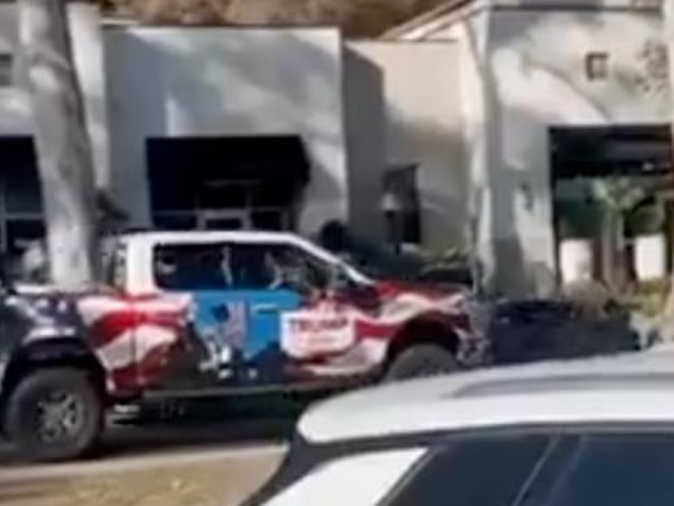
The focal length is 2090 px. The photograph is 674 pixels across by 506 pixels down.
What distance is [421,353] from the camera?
1876 cm

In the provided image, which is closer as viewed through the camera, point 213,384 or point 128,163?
point 213,384

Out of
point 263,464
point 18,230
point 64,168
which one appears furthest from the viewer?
point 18,230

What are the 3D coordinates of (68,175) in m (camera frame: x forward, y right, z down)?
(21.25, -2.72, -0.78)

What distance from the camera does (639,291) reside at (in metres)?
34.3

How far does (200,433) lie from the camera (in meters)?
19.4

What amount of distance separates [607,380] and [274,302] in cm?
1417

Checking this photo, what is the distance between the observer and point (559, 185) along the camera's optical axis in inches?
1533

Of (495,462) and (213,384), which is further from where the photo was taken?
(213,384)

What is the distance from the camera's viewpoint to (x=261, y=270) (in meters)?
18.4

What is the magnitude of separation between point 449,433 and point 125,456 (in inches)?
551

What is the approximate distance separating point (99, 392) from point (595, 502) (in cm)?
1402

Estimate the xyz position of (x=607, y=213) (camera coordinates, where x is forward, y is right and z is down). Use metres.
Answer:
(38.53, 4.99, -0.73)

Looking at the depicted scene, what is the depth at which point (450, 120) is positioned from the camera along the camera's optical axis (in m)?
39.6

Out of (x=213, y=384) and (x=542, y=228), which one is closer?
(x=213, y=384)

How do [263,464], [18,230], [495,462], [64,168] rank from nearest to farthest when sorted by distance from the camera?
[495,462] → [263,464] → [64,168] → [18,230]

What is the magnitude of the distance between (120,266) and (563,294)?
1439 centimetres

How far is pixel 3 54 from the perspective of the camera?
3438 cm

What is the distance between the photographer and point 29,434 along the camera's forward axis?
1715cm

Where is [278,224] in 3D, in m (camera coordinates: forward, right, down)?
(37.69, -1.05, -0.51)

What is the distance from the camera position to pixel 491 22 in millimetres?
38350

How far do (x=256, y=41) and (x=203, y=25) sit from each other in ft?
3.20

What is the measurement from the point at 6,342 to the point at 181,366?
1.66 metres
